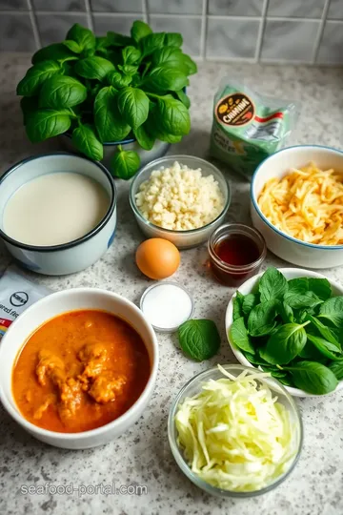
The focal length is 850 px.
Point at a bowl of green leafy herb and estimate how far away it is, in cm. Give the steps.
Position in the image: (110, 95)
Opposite edges: (18, 93), (184, 93)
Apparent size = 184 − 18 = 166 px
Actual size ≈ 21.1 cm
Distance = focal length × actual size / apparent size = 850 × 21.1 / 166 = 108.0 cm
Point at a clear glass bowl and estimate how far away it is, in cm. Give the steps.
Position in the image: (195, 390)
Opposite edges: (168, 427), (302, 426)
Apparent size = √((302 − 168)² + (427 − 426)²) = 134 px
Actual size ≈ 14.7 cm
Distance = focal length × actual size / apparent size = 850 × 14.7 / 134 = 93.2 cm
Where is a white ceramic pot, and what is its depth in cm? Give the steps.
Position in the image: (126, 146)
Opposite edges: (62, 144), (166, 152)
Apparent size = √((166 − 62)² + (152 − 144)²) = 104 px
Actual size ≈ 14.0 cm
Distance = focal length × actual size / apparent size = 850 × 14.0 / 104 = 114.4 cm
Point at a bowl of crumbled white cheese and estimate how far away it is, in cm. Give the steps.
Position in the image: (179, 199)
Opposite edges: (130, 196), (229, 202)
Apparent size = √((229 − 130)² + (202 − 196)²) = 99 px
Actual size ≈ 12.7 cm
Distance = focal length × actual size / apparent size = 850 × 12.7 / 99 = 109.0 cm
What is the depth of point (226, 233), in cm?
109.4
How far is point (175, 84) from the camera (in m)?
1.081
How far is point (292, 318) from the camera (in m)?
0.978
